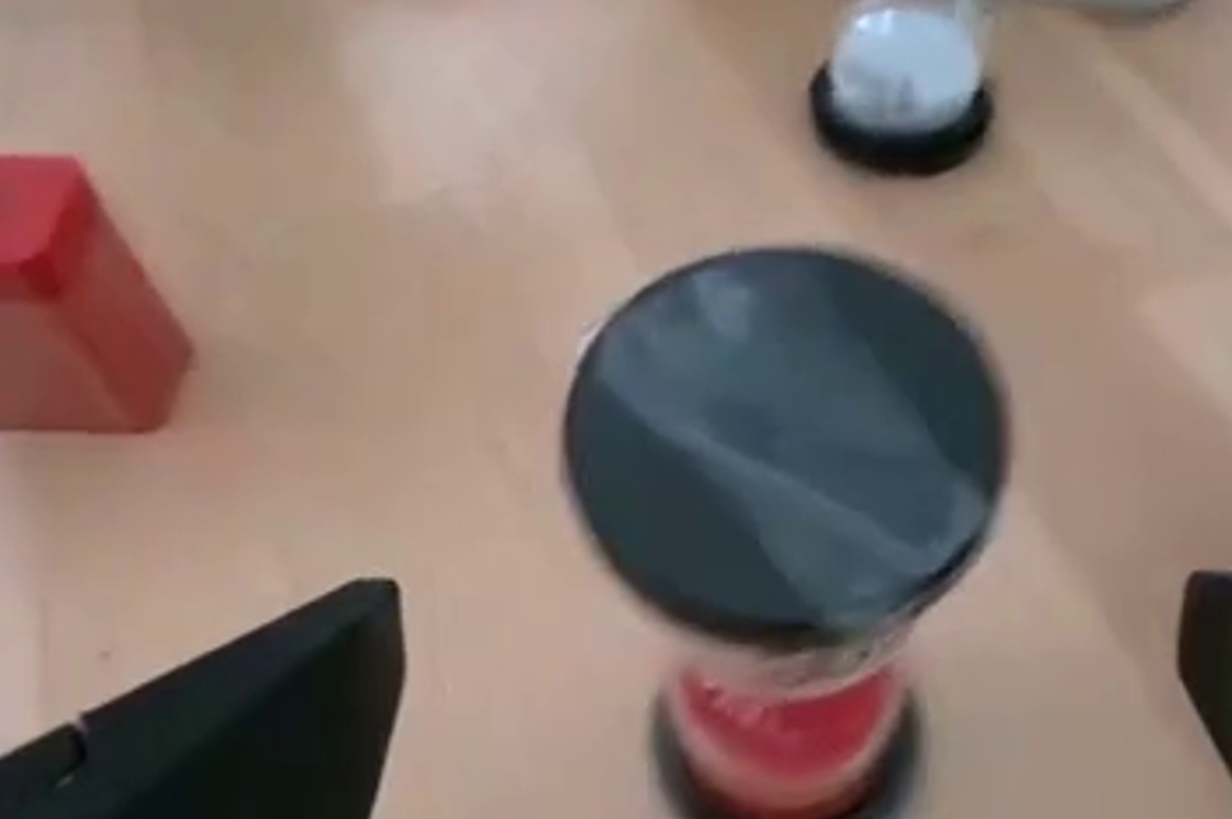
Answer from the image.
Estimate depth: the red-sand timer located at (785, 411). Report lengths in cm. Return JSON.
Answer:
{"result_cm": 11.7}
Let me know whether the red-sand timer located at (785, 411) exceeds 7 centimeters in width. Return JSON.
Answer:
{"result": false}
